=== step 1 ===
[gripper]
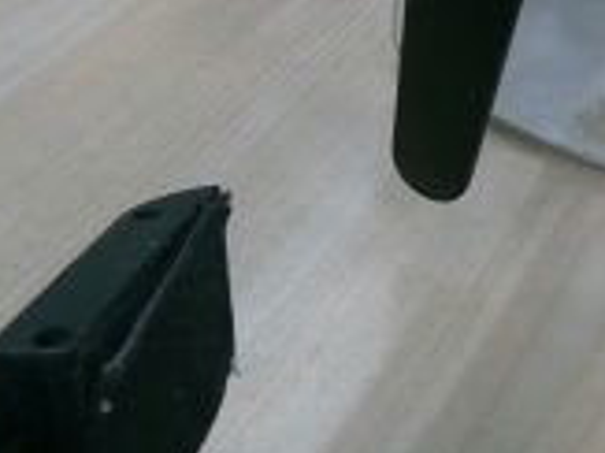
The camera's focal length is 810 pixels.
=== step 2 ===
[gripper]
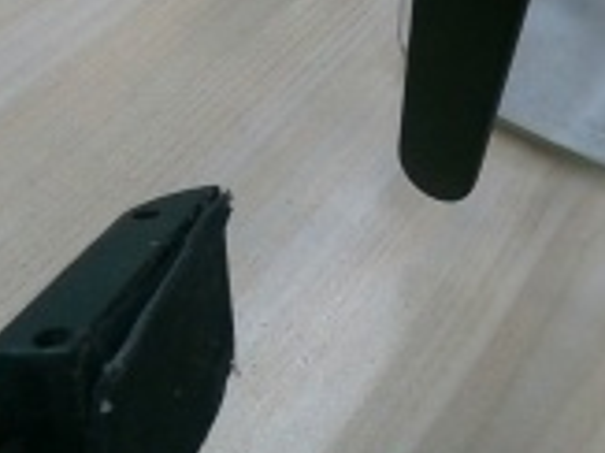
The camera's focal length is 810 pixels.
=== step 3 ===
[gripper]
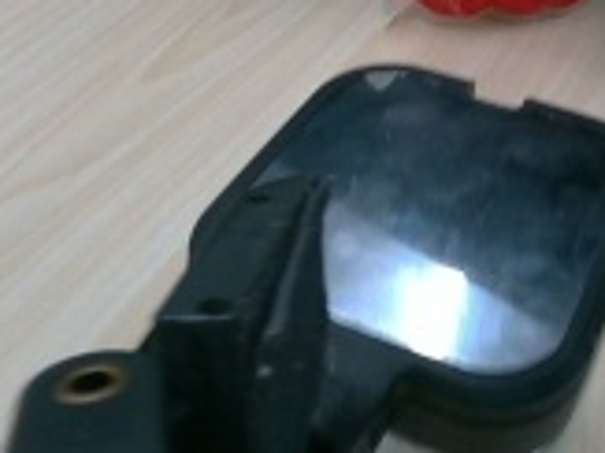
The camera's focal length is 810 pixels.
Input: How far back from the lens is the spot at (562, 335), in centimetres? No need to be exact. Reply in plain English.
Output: The spot at (562, 335) lies at roughly 13 cm from the camera.
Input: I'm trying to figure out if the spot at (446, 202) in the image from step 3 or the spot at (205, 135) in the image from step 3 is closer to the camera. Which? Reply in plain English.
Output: Of the spot at (205, 135) in the image from step 3 and the spot at (446, 202) in the image from step 3, the one nearer the lens is the spot at (446, 202) in the image from step 3.
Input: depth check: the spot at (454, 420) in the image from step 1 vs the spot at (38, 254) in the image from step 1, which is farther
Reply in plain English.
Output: Checking the spot at (454, 420) in the image from step 1 against the spot at (38, 254) in the image from step 1, the farther from the camera turns out to be the spot at (38, 254) in the image from step 1.
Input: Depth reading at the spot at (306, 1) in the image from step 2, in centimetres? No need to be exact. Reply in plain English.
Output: The distance between the lens and the spot at (306, 1) in the image from step 2 is 21 cm.
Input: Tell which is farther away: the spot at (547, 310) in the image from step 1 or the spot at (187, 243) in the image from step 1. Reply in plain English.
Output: Measured from the camera, the farther of the spot at (547, 310) in the image from step 1 and the spot at (187, 243) in the image from step 1 is the spot at (547, 310) in the image from step 1.
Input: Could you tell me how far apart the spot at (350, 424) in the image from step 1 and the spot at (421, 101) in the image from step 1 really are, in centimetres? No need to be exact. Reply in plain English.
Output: Going straight from the spot at (350, 424) in the image from step 1 to the spot at (421, 101) in the image from step 1 covers 6 cm.
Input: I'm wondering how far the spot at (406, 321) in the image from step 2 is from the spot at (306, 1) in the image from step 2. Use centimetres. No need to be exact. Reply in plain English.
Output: The spot at (306, 1) in the image from step 2 and the spot at (406, 321) in the image from step 2 sit about 9 cm from each other.
